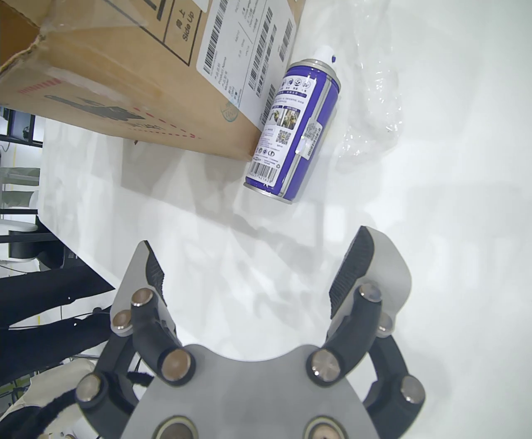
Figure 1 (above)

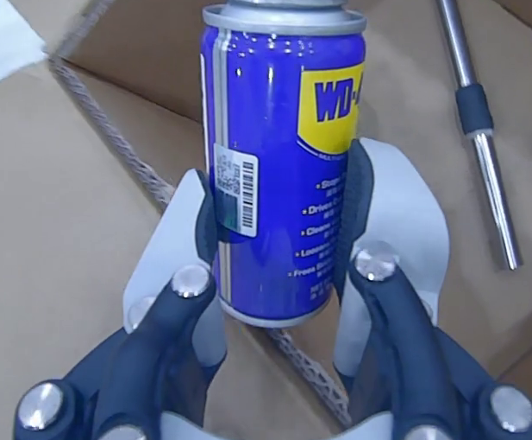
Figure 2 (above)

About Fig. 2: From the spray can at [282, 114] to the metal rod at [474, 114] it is 220mm.
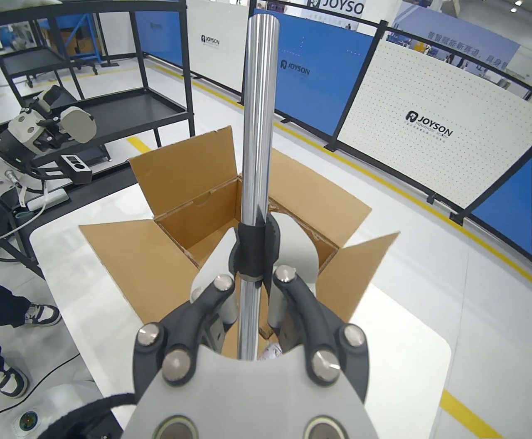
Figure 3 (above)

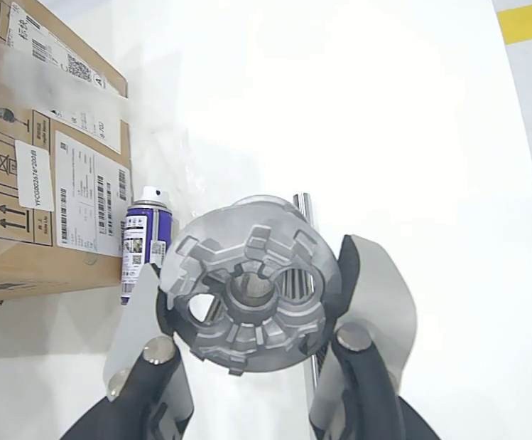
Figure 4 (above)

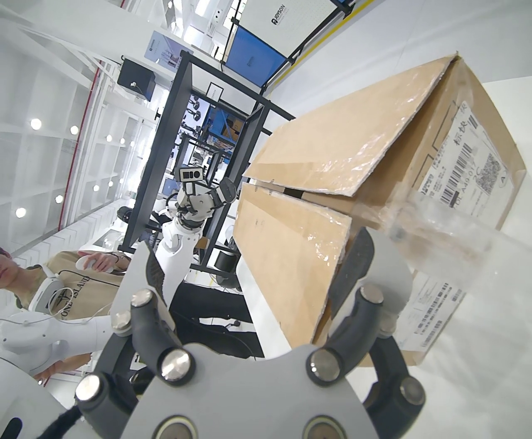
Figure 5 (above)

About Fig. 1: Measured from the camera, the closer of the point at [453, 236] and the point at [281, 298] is the point at [453, 236].
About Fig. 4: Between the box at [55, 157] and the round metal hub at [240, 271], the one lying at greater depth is the box.
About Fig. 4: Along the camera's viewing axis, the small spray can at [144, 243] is 315mm out.
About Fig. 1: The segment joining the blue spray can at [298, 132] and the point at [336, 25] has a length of 117mm.
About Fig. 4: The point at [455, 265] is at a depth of 269mm.
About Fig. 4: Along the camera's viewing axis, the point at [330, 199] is 310mm out.
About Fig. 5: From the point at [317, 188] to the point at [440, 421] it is 264mm.
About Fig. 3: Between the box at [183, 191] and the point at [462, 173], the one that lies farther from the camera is the point at [462, 173].
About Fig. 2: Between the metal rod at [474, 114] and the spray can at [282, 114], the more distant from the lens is the metal rod.
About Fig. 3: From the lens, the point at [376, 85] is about 1787mm away.
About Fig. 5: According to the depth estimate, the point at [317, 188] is 168mm from the camera.
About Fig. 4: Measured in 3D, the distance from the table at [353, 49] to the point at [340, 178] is 125mm.
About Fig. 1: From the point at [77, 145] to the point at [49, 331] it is 630mm.
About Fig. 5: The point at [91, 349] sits 522mm from the camera.
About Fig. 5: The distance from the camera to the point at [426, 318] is 186mm.
